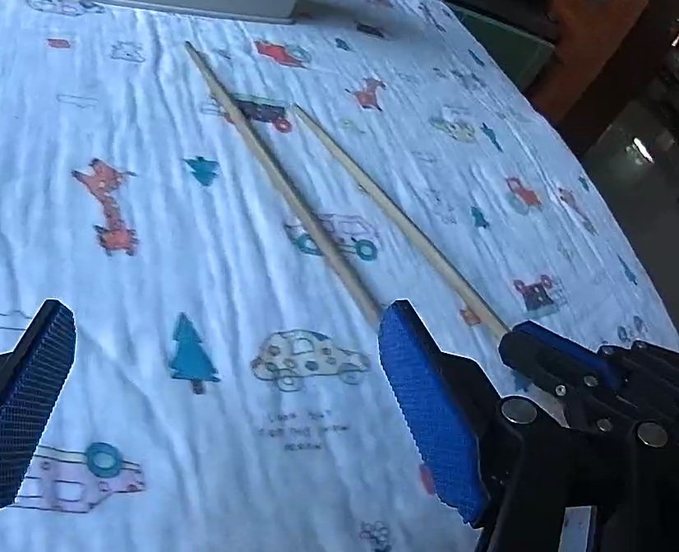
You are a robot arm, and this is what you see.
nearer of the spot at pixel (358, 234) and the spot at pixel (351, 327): The spot at pixel (351, 327)
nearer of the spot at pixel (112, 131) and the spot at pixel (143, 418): The spot at pixel (143, 418)
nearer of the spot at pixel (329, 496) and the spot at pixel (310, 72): The spot at pixel (329, 496)
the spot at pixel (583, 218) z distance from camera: 16.1 inches
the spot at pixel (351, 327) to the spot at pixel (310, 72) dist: 7.6 inches
